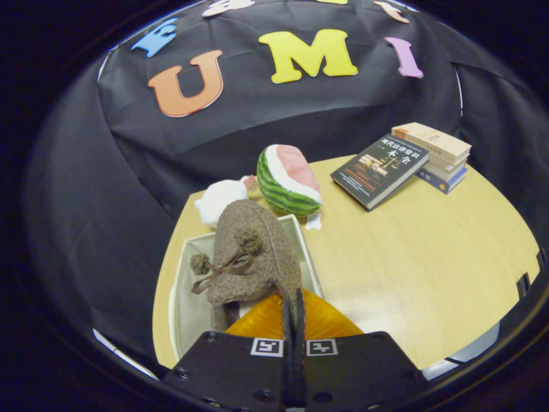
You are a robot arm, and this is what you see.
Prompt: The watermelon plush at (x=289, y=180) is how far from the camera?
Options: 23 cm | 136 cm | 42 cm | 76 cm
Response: 42 cm

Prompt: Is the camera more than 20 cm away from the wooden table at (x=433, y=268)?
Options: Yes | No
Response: Yes

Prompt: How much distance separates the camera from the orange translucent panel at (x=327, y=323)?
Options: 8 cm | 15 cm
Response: 8 cm

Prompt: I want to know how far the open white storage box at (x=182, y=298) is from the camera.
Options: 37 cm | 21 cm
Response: 21 cm

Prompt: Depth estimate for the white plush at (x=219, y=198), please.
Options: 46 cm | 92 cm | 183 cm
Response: 46 cm

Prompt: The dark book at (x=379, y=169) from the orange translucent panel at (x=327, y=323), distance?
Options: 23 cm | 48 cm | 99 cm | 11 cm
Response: 48 cm

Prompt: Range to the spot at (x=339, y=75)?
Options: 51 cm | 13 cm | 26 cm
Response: 51 cm

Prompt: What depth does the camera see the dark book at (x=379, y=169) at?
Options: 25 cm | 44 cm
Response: 44 cm

